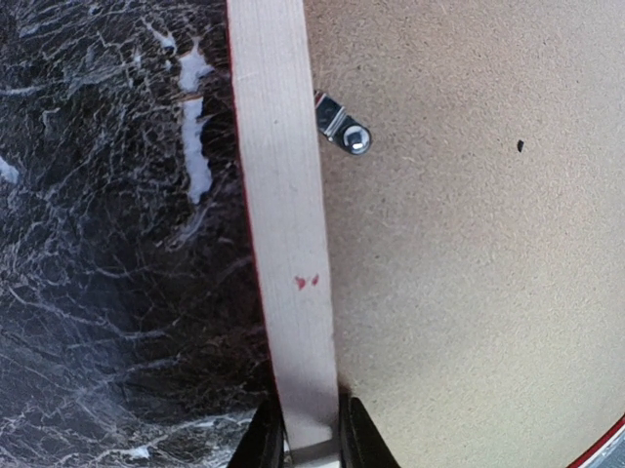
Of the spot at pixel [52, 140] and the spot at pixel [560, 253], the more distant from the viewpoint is the spot at pixel [560, 253].
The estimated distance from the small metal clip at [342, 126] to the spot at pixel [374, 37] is 2.5 centimeters.
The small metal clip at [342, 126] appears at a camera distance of 7.5 centimeters.
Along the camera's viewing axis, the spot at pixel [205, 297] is 8.7 centimeters out.
